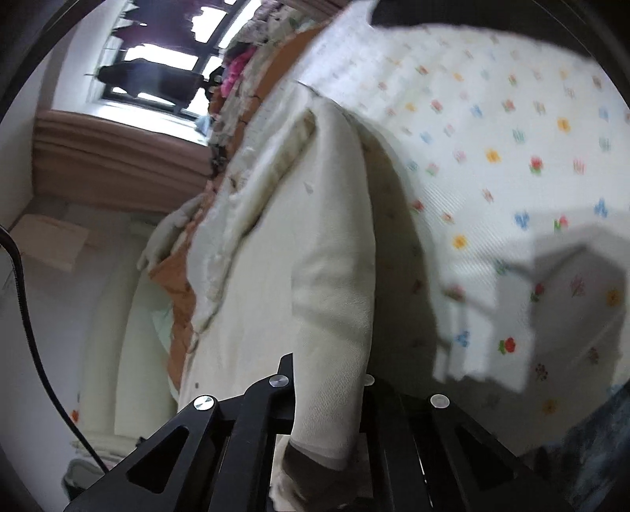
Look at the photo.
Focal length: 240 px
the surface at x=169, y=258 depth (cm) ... 114.6
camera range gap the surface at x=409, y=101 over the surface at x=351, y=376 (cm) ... 6.1
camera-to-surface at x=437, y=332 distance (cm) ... 9.8
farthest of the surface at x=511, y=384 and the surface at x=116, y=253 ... surface at x=116, y=253
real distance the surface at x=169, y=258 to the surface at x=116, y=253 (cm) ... 88.1
